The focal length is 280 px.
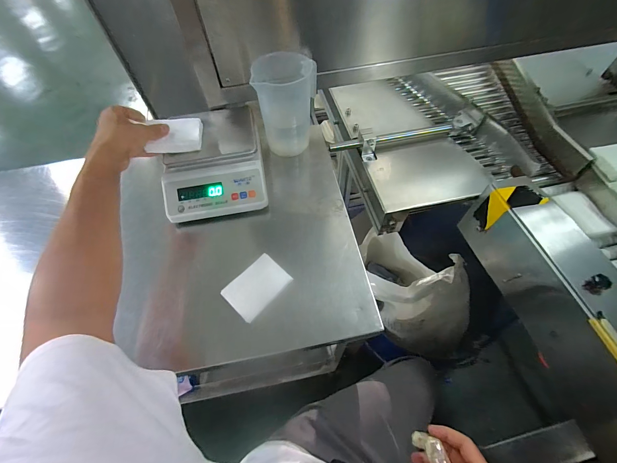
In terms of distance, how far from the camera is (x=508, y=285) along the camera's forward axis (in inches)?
22.29

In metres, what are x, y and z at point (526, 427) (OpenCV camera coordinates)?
(0.778, 0.697, 1.013)

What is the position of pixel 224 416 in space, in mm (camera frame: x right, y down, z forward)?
(-320, 700, 1079)

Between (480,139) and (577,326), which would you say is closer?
(577,326)

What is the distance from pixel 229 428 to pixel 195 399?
0.299 m

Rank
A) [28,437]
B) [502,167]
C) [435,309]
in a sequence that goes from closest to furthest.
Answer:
1. [28,437]
2. [502,167]
3. [435,309]

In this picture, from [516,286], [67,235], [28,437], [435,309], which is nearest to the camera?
[28,437]

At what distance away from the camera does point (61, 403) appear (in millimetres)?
210

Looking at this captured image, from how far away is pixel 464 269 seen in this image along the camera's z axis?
2.562 ft

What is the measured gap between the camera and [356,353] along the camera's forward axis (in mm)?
1130

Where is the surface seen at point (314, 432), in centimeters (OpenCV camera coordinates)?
(1.2, 37.7, 53.5)

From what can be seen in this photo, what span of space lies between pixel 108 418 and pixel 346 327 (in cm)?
31.4

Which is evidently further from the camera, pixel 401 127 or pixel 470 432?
pixel 470 432

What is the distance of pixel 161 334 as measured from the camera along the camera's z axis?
0.444m

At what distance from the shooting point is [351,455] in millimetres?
503

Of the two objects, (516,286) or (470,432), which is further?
(470,432)

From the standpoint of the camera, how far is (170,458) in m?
0.215

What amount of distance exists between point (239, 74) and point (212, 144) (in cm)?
15.4

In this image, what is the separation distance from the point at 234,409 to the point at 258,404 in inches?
3.69

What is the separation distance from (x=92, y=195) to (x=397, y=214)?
52.8 centimetres

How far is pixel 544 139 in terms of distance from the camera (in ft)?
2.132

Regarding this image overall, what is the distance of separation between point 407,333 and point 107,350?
27.72 inches

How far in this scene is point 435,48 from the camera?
3.088ft
